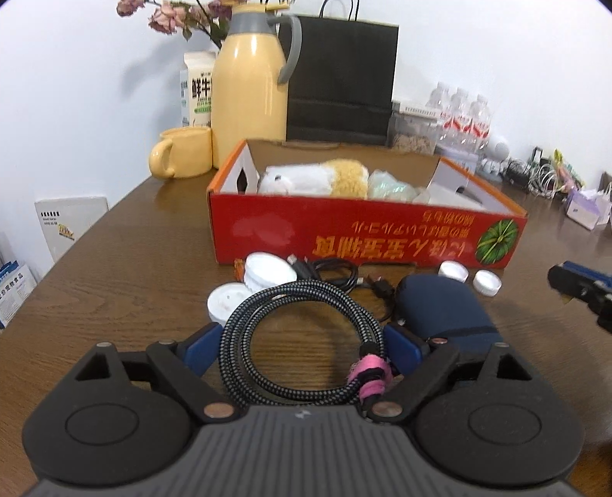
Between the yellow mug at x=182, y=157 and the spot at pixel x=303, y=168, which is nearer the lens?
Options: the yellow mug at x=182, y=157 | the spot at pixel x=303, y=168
the spot at pixel x=303, y=168
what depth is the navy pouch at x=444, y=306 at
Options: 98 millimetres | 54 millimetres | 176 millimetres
176 millimetres
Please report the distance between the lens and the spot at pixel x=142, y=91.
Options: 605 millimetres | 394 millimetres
605 millimetres
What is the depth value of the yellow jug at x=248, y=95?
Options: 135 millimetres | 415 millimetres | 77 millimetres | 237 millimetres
415 millimetres
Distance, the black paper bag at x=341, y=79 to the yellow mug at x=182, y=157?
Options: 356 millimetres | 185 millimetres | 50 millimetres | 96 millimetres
356 millimetres
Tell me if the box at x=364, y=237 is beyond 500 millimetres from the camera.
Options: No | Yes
No
